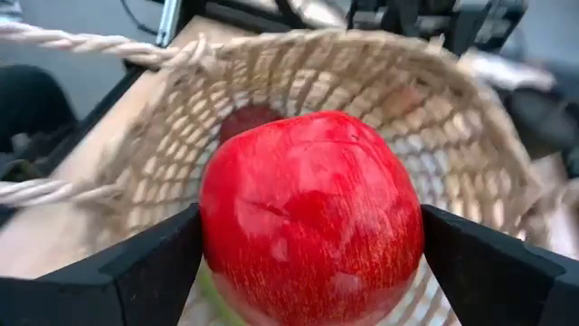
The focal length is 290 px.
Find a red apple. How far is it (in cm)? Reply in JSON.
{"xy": [314, 235], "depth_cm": 8.2}
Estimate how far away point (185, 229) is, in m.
0.087
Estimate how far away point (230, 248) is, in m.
0.087
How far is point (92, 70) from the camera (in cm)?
46.1
